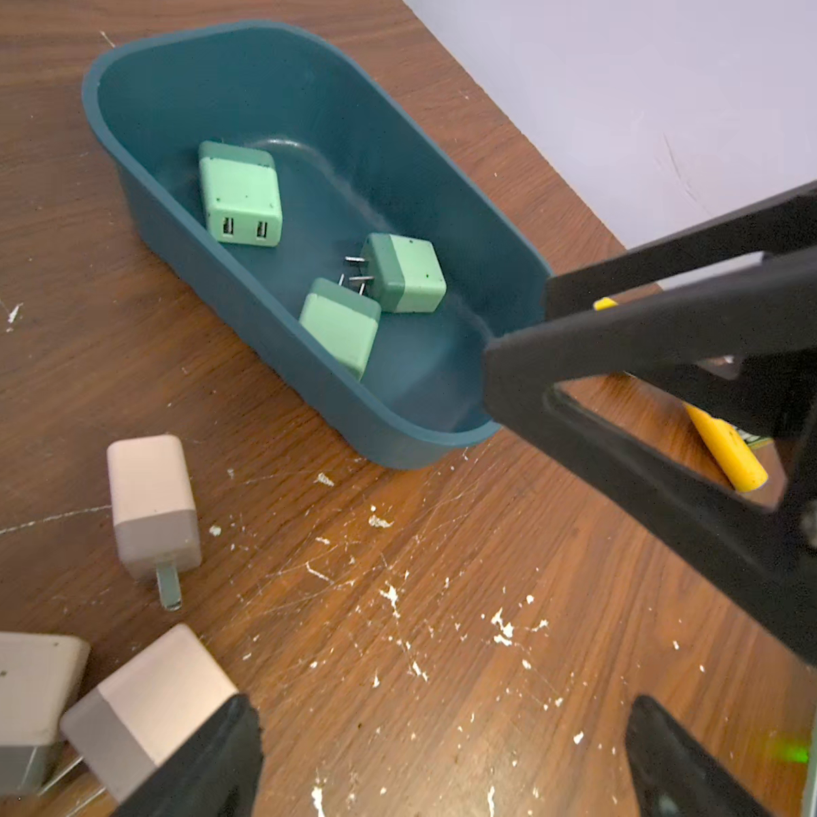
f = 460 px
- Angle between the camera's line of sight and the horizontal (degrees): 54
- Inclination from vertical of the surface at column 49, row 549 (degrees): 90
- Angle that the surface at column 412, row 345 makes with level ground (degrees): 3
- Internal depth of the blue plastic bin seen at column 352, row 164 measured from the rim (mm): 64
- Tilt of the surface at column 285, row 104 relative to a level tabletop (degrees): 84
